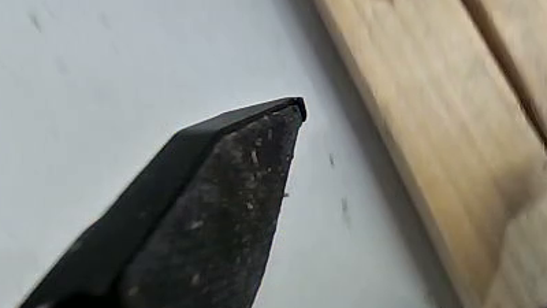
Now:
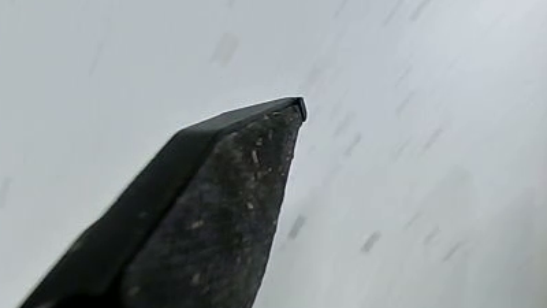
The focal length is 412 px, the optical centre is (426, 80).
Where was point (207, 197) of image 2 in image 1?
on the gripper
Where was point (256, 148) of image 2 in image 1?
on the gripper
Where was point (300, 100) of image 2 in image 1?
on the gripper
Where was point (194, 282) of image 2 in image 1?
on the gripper
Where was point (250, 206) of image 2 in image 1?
on the gripper
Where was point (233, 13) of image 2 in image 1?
out of view
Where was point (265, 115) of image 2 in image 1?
on the gripper
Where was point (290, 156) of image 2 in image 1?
on the gripper
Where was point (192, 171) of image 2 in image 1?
on the gripper
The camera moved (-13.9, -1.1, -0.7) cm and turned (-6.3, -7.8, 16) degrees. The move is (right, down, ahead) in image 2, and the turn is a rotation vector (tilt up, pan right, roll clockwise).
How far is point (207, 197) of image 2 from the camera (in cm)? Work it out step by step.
Same point in image 1: it moves with the camera, so can't triangulate
Estimated depth: about 6.2 cm
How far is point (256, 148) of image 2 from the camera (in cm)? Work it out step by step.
Same point in image 1: it moves with the camera, so can't triangulate
Estimated depth: about 7.7 cm
